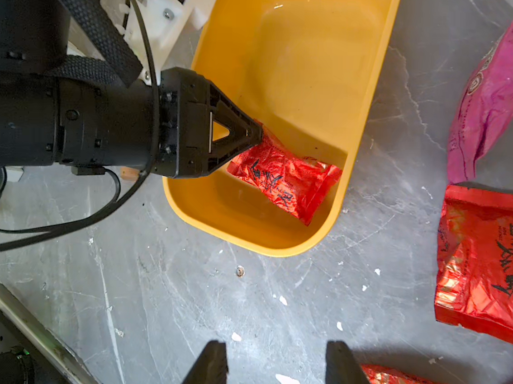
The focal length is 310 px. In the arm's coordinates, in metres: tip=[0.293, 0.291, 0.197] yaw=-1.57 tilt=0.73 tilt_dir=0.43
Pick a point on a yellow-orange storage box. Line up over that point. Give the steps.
Yellow-orange storage box: at (381, 51)
Where the gripper would land: (345, 286)
Error right in the picture ≈ 0.041 m
Error up in the picture ≈ 0.161 m
Picture right, in the arm's axes = (cos(yaw), sin(yaw)) = (cos(-1.57), sin(-1.57)) = (0.001, -1.000)
Picture up, in the arm's axes = (-sin(yaw), cos(yaw)) = (1.000, 0.001)
Move = error right × picture right + error up × picture up = 0.041 × (0.001, -1.000) + 0.161 × (1.000, 0.001) = (0.161, -0.041) m
New position = tip + move = (0.293, 0.291) + (0.161, -0.041) = (0.454, 0.250) m
Distance to move = √(0.161² + (-0.041)²) = 0.166 m
Lined up to begin with (within 0.02 m)? 0.166 ≥ 0.02, so no
